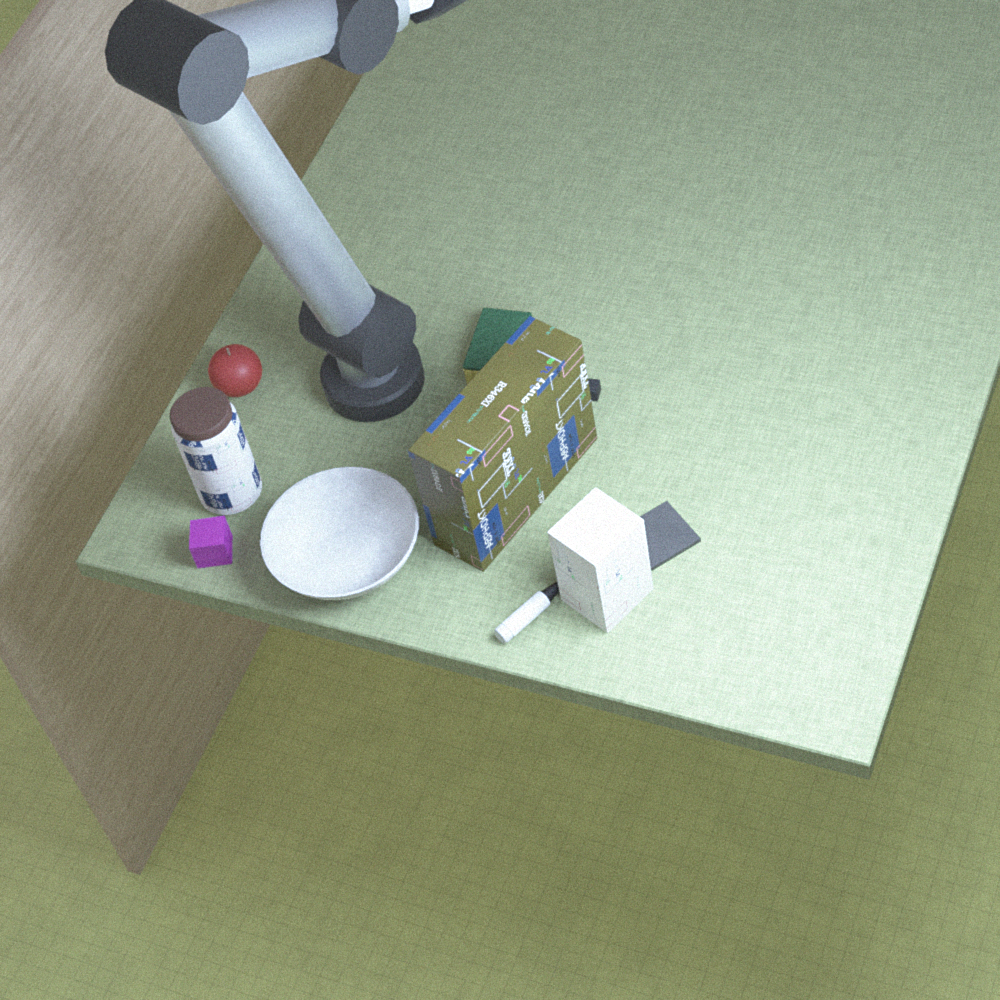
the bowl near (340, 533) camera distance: 7.6 ft
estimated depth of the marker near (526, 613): 7.2 ft
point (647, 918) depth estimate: 9.5 ft
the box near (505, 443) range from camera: 7.2 ft
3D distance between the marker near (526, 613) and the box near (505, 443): 0.6 ft
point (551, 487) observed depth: 7.6 ft
